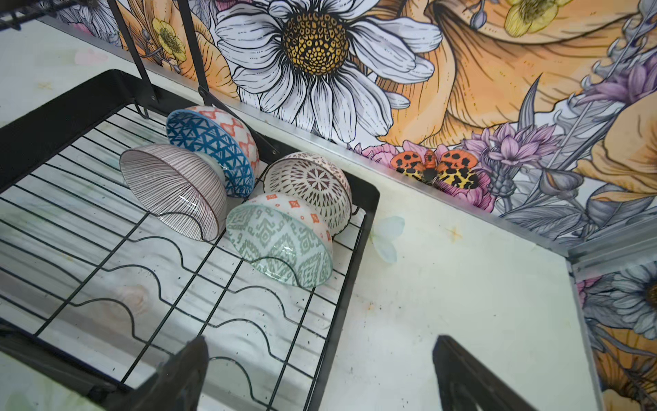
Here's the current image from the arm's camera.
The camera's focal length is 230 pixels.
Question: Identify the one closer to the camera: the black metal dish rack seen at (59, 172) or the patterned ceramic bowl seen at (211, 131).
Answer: the patterned ceramic bowl

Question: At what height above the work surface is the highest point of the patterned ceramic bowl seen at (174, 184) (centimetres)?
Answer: about 12 centimeters

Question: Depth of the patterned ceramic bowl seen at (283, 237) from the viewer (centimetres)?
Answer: about 29 centimeters

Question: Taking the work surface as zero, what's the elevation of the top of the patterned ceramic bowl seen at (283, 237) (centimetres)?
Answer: about 12 centimeters

